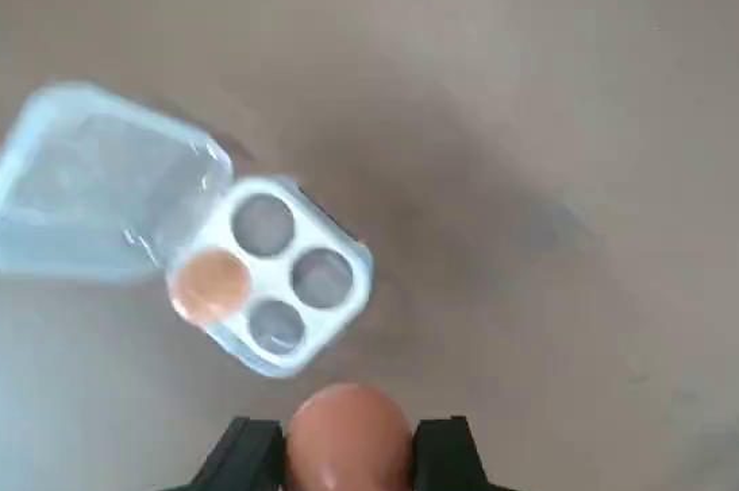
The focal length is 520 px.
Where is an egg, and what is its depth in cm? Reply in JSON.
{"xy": [347, 483], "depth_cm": 12.3}
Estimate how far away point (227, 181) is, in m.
0.298
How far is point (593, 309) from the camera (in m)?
0.329
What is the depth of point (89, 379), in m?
0.394
